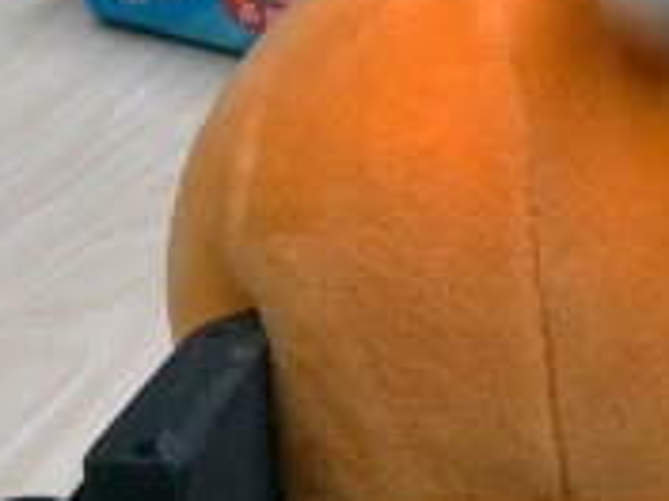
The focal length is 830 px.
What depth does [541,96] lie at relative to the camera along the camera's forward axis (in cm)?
7.6

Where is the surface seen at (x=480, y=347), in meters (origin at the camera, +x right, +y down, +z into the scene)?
(0.014, 0.009, 0.076)

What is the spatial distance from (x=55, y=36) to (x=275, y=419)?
278 millimetres

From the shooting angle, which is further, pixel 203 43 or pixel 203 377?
pixel 203 43

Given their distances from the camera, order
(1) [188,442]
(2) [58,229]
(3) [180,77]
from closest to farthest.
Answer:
(1) [188,442] < (2) [58,229] < (3) [180,77]

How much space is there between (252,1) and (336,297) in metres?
0.229

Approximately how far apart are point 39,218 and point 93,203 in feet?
0.049

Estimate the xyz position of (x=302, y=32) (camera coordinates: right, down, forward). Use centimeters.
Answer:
(-0.3, -2.3, 9.0)

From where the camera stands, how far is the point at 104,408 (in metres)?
0.200

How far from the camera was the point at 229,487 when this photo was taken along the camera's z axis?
76 millimetres

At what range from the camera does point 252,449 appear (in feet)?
0.267

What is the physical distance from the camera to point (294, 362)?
0.083 metres

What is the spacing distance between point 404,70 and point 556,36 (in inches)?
0.58

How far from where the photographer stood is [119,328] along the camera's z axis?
8.64 inches

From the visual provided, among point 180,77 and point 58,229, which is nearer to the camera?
point 58,229

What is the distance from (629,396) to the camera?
7.3 centimetres

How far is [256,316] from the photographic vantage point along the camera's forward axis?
9.0 centimetres

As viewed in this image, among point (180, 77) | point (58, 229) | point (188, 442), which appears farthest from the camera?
point (180, 77)

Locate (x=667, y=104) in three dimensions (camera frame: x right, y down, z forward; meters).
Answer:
(0.031, -0.014, 0.075)

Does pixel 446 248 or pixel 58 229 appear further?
pixel 58 229

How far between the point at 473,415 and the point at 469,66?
3.3 centimetres

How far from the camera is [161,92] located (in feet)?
0.985
